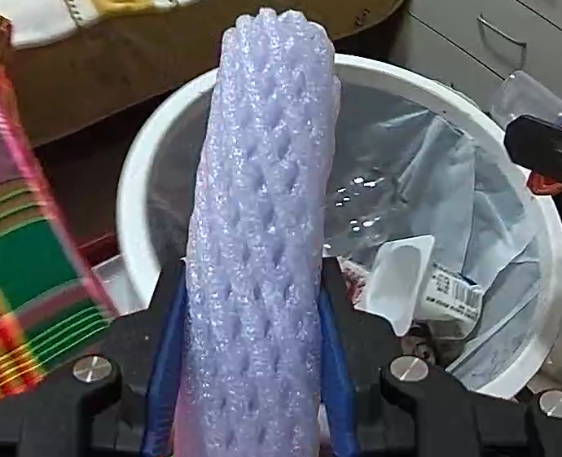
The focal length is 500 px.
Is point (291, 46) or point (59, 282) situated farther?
point (59, 282)

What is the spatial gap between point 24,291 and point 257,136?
0.14 meters

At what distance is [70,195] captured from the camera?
2.013ft

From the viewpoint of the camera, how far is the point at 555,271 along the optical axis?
0.24 metres

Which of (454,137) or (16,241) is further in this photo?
(454,137)

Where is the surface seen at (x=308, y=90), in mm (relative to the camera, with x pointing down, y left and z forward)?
(-33, -7, 119)

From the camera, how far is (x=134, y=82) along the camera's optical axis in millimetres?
602

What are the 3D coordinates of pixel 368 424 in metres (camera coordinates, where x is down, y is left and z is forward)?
(0.031, -0.014, 0.075)

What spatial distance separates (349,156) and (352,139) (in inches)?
0.50

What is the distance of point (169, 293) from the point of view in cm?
10.3

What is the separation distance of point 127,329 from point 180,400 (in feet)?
0.07

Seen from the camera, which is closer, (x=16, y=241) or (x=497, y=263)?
(x=16, y=241)

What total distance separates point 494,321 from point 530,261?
0.137 ft

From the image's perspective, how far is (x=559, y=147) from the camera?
0.484 ft

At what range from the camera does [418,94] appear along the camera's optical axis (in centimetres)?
31.2

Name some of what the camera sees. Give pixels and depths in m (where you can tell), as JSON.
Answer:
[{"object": "white foam net sleeve", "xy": [260, 236]}, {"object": "white trash bin", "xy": [549, 236], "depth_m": 0.251}]

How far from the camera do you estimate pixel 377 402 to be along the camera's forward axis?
0.258ft

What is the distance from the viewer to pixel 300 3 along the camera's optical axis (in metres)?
0.69
